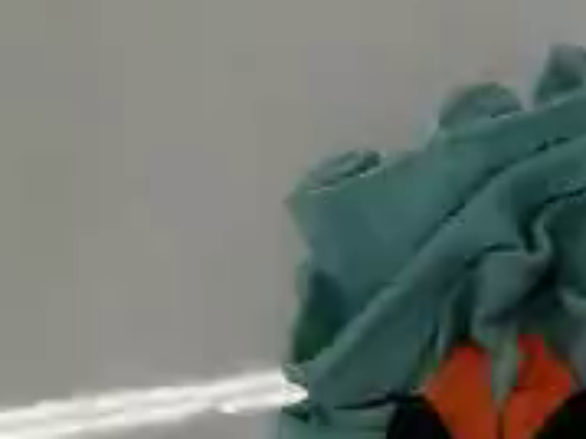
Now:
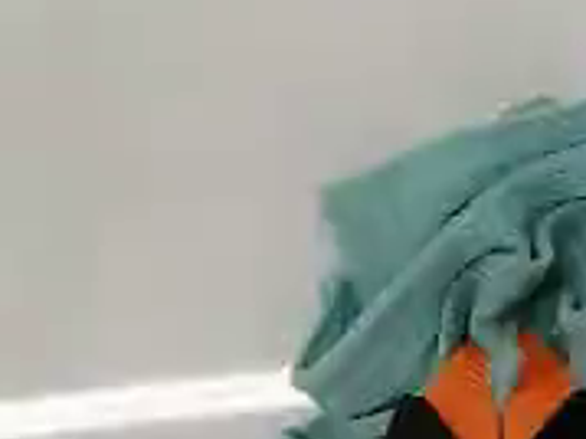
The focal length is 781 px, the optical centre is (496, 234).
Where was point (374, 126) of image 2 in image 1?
[310, 77]
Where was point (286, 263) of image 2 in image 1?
[226, 208]
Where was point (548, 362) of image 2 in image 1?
moved
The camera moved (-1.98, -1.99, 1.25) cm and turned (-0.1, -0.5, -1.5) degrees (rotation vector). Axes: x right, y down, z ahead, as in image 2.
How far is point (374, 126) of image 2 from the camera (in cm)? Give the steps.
Match in image 1: (310, 77)
Lens distortion: small
With the camera's turn undone = (310, 77) rotated by (0.1, 0.5, 1.5) degrees = (321, 71)
Disparity in y = 71 − 126 = -55 px
Pixels from centre = 71 − 234 = -163 px
Depth = (focal length × move down − pixels from centre × move ahead) / disparity = (781 × (-1.99) − (-163) × 1.25) / (-55) = (-1554.19 − (-203.75)) / (-55) = -1350.44 / (-55) = 24.6 cm
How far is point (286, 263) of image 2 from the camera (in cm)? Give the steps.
Match in image 1: (226, 208)
Lens distortion: small
With the camera's turn undone = (226, 208) rotated by (0.1, 0.5, 1.5) degrees = (234, 200)
Disparity in y = 200 − 263 = -63 px
Pixels from centre = 200 − 234 = -34 px
Depth = (focal length × move down − pixels from centre × move ahead) / disparity = (781 × (-1.99) − (-34) × 1.25) / (-63) = (-1554.19 − (-42.5)) / (-63) = -1511.69 / (-63) = 24.0 cm
